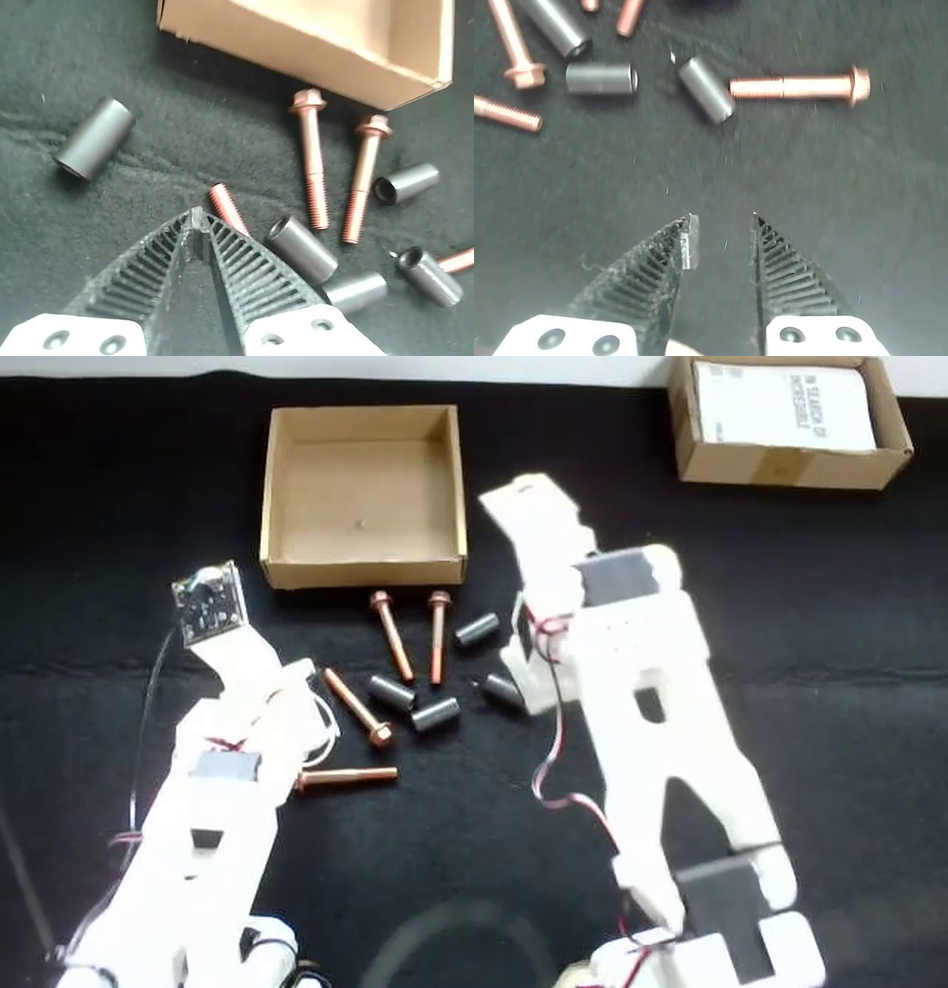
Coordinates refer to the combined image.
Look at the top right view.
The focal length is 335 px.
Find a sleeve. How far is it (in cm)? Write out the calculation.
Position in the image: (705, 89)
Endpoints: (685, 63), (728, 117)
Size in the image = √((728 - 685)² + (117 - 63)²) = 69 px
Real size ≈ 3.7 cm
Distance = focal length · real size / size in the image = 335 · 3.7 / 69 = 18.0 cm
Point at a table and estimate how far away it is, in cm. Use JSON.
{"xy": [845, 185], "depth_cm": 21.3}
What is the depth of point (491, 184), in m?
0.21
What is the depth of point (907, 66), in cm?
19.3
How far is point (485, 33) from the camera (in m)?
0.19
